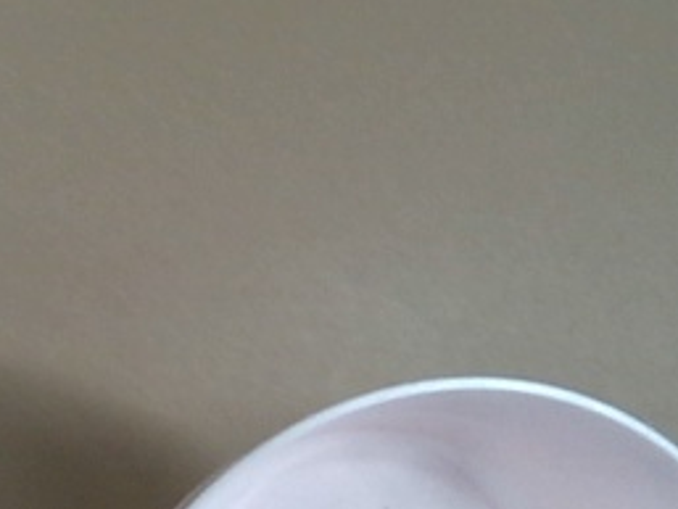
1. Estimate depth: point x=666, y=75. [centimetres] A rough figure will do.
34
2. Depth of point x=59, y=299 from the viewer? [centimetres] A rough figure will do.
26
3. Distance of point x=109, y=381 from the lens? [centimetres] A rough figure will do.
26
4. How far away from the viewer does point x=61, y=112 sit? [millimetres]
263
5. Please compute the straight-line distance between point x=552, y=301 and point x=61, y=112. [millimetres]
151
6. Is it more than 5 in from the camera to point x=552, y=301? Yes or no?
Yes.
